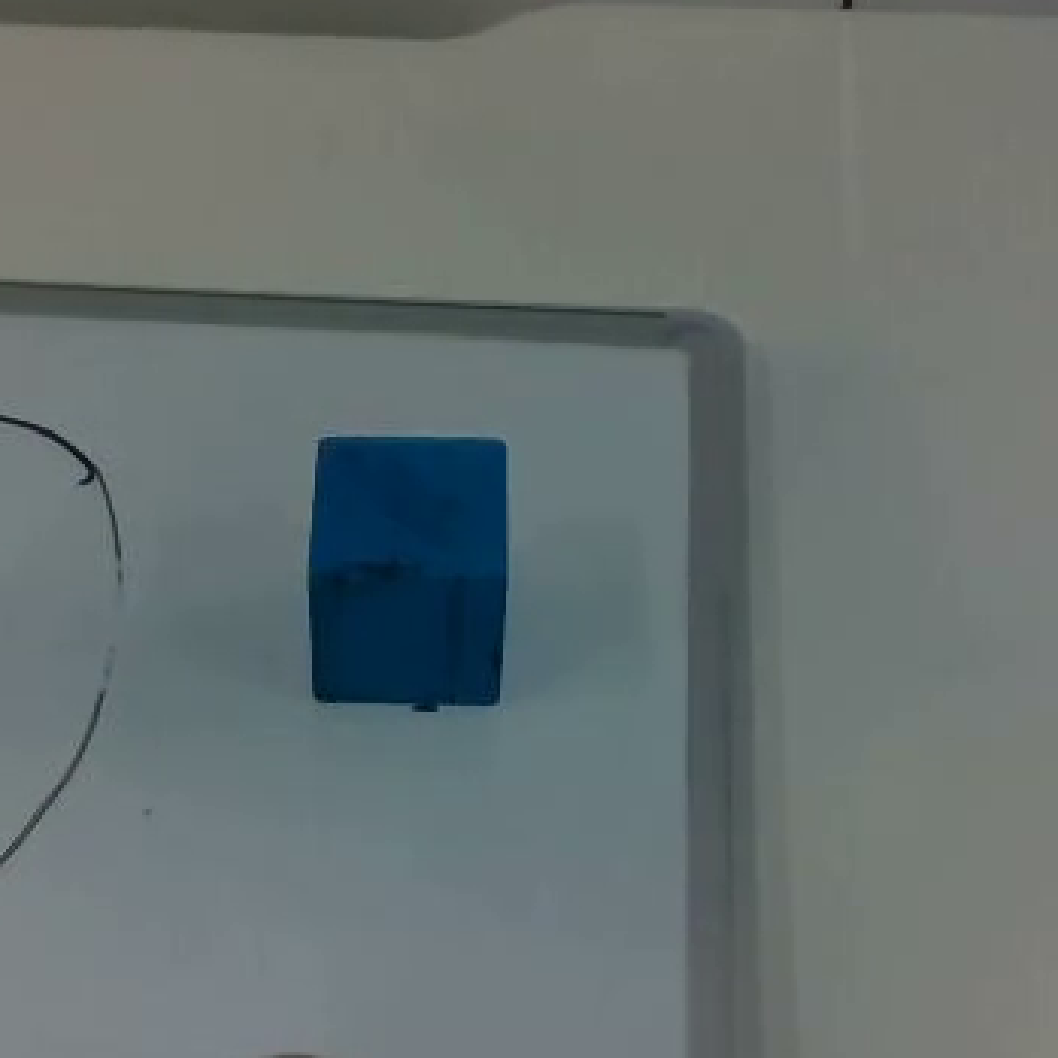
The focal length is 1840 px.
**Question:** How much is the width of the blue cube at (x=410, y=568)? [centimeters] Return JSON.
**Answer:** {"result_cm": 4.8}

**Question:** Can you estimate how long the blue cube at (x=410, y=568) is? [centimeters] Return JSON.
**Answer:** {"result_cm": 6.9}

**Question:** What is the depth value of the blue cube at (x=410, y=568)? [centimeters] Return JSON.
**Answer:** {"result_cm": 44.6}

